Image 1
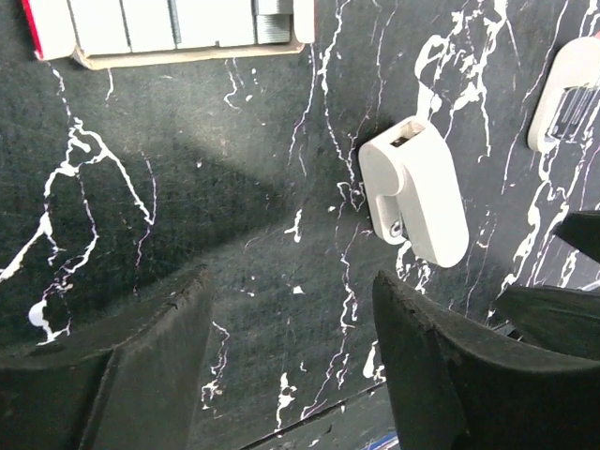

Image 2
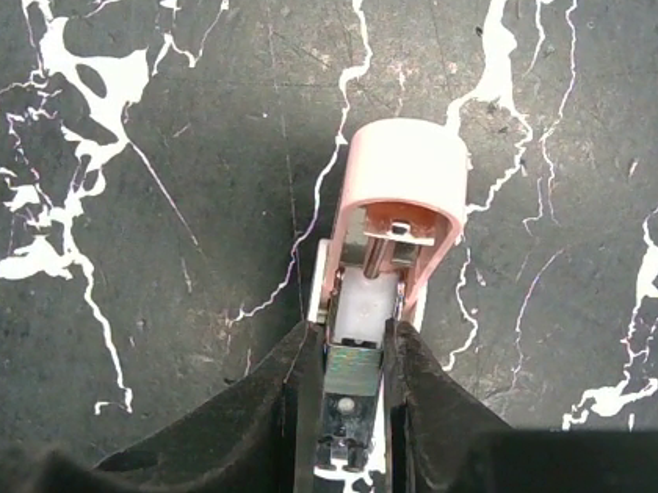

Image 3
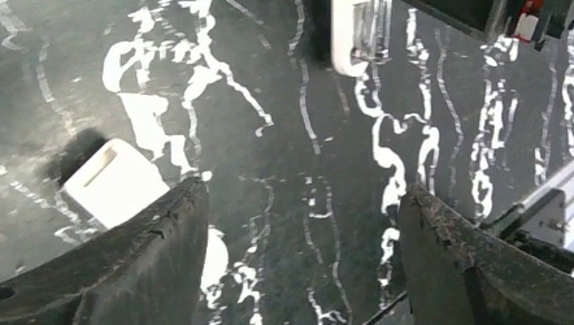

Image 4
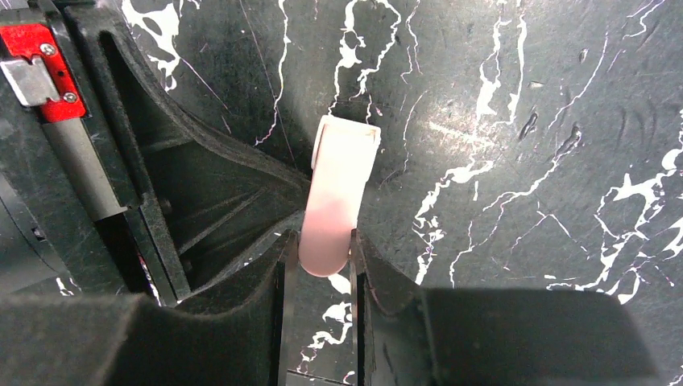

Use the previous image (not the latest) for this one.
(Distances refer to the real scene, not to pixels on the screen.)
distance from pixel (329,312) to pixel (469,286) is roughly 272 mm
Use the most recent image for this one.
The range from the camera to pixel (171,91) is 178 mm.
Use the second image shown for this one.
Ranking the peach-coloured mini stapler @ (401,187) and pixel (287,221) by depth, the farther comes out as pixel (287,221).
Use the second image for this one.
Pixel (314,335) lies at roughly 145 mm from the camera.
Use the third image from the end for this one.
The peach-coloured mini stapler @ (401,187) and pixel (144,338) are 94 mm apart.
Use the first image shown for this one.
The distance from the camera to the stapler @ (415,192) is 164 mm.
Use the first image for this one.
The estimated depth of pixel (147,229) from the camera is 143 mm.
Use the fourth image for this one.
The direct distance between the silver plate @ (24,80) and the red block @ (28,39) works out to 9 mm.
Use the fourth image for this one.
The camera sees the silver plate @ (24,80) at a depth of 70 mm.
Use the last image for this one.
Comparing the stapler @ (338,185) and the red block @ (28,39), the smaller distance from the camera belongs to the red block.
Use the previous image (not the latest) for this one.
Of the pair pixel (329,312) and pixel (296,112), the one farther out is pixel (329,312).
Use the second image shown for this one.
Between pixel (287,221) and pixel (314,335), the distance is 47 mm.
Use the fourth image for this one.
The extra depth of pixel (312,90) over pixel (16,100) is 97 mm.
